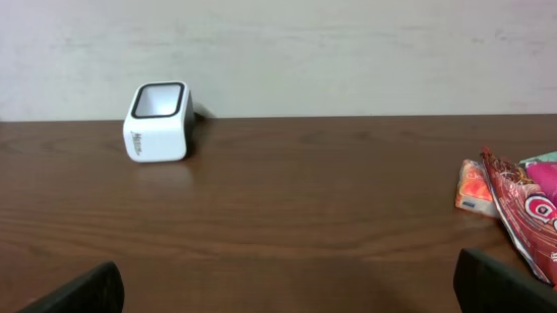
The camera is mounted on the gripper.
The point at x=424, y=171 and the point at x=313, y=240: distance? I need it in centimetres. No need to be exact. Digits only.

20

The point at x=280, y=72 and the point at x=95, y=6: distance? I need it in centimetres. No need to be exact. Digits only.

32

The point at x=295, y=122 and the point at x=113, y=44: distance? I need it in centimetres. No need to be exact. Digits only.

34

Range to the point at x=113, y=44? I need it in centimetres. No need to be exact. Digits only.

57

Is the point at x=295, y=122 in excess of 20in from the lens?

Yep.

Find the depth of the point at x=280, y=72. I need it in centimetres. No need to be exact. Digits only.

58

